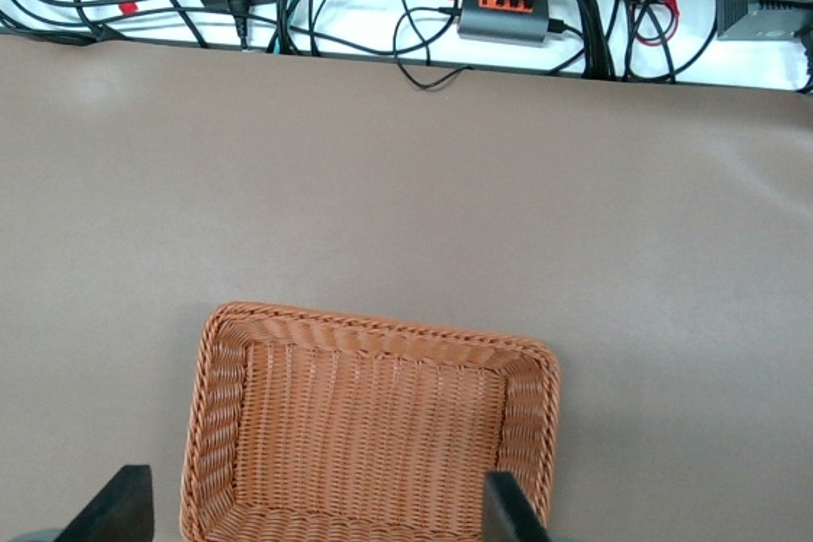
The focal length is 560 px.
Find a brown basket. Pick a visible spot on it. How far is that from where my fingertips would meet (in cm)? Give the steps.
Where the fingertips would meet: pixel (318, 501), depth ≈ 16.4 cm
Brown basket: pixel (347, 435), depth ≈ 58.7 cm
Forward = object depth − fingertip depth = 58.7 − 16.4 = 42.3 cm
Right of the fingertips ≈ 0.3 cm
Down from the fingertips ≈ 9.1 cm
Straight-line distance = √(forward² + right² + down²) = √(42.3² + 0.3² + 9.1²) = 43.3 cm
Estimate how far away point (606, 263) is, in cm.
59.7
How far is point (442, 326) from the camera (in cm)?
53.8
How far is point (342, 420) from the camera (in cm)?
58.8
